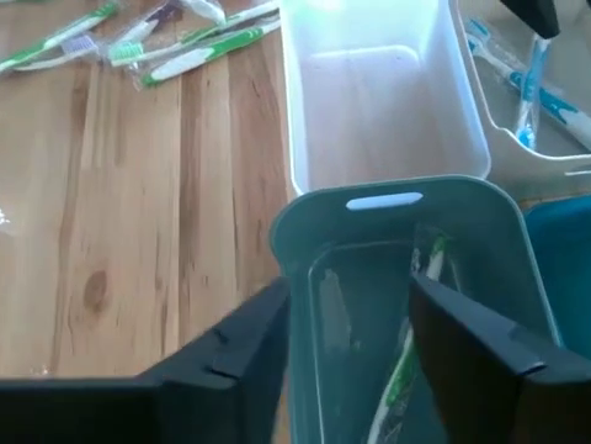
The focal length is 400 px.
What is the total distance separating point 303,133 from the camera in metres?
0.34

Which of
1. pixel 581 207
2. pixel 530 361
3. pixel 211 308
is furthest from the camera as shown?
pixel 211 308

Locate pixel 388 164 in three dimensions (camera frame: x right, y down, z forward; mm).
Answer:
(76, -47, 320)

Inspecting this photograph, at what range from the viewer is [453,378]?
0.253ft

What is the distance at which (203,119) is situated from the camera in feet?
1.16

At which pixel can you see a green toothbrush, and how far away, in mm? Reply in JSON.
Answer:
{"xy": [402, 369], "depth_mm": 254}

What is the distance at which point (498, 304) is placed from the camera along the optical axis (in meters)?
0.24

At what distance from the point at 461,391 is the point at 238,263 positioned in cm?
24.4

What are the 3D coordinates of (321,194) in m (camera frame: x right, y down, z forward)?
(0.016, -0.016, 0.231)

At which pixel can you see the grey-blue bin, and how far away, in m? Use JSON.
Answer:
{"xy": [410, 211], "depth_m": 0.260}

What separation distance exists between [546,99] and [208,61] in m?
0.29

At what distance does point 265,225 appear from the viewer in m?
0.32

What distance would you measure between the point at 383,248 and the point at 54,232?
26.3cm

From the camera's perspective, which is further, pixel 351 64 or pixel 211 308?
pixel 351 64

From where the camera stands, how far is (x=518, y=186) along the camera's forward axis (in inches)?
10.50

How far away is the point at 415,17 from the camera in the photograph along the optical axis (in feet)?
1.08

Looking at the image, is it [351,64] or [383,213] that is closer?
[383,213]

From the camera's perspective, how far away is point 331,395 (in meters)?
0.26

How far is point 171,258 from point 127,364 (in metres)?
0.08
